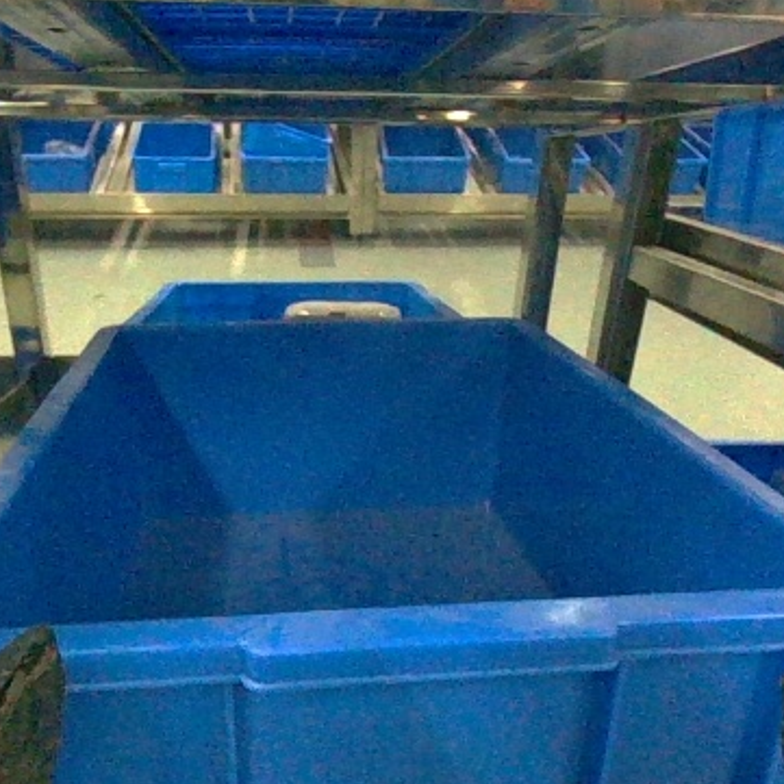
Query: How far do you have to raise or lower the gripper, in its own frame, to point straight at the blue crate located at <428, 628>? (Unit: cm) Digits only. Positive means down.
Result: 11.0
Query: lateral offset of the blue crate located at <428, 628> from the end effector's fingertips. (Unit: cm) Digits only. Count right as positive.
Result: 1.5
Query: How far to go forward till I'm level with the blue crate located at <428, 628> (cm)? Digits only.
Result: 13.1
